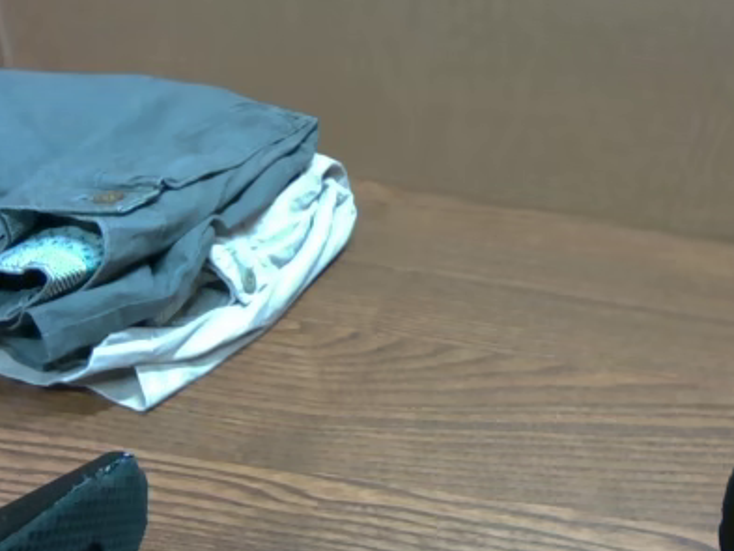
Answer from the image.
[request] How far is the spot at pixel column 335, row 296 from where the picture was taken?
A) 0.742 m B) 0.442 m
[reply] B) 0.442 m
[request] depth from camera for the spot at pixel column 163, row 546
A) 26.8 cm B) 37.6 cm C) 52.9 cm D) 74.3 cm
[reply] A) 26.8 cm
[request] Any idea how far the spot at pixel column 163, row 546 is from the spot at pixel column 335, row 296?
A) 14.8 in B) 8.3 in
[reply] B) 8.3 in
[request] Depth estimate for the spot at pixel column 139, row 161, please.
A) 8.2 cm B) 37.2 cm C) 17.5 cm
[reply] B) 37.2 cm
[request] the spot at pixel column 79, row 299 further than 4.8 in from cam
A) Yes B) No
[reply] A) Yes
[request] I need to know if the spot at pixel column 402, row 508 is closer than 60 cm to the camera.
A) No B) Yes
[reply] B) Yes
